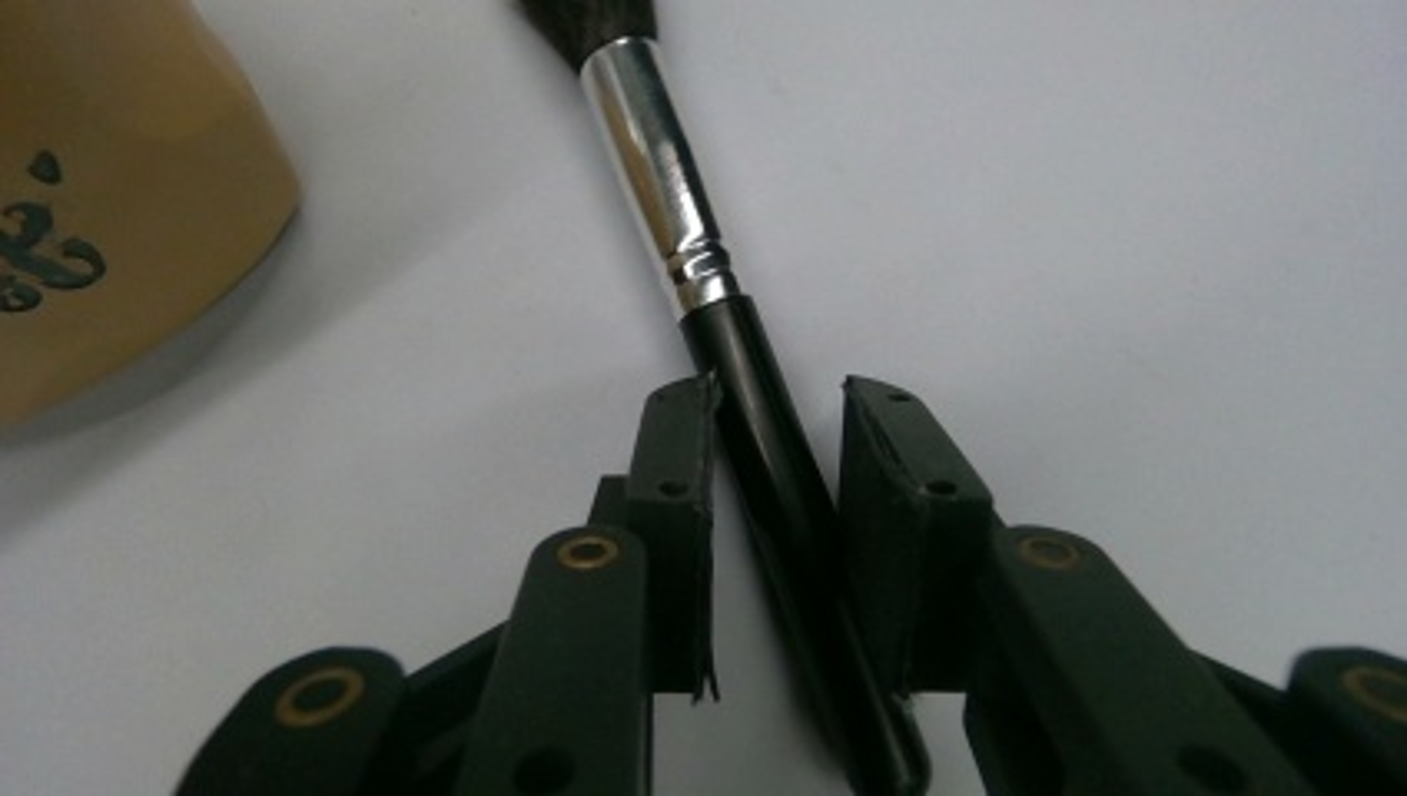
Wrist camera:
Q1. Would 'it's to the right of the tan cup' be a correct hint for locating the silver ferrule in this photo?
A1. yes

Q2. With the gripper at the image centre, which of its sides is less likely to bump the tan cup, right or left?
A2. right

